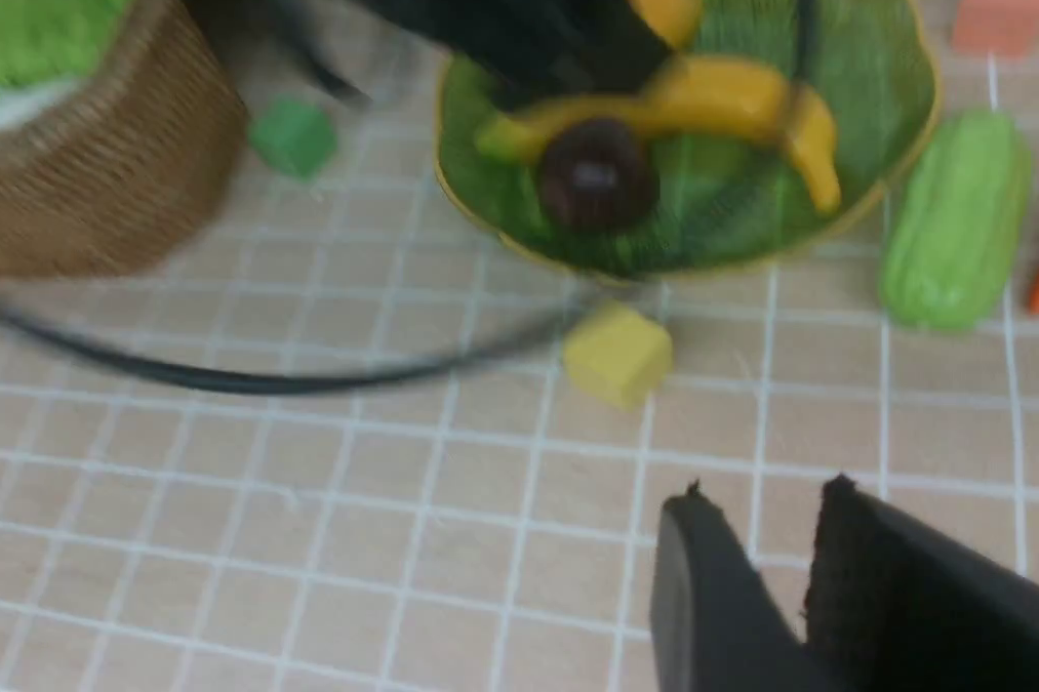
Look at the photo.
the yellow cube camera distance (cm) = 41
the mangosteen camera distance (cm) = 44
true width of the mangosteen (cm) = 5
